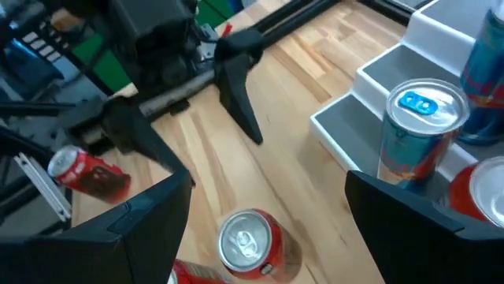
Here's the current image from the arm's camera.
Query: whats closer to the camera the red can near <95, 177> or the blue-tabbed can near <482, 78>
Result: blue-tabbed can
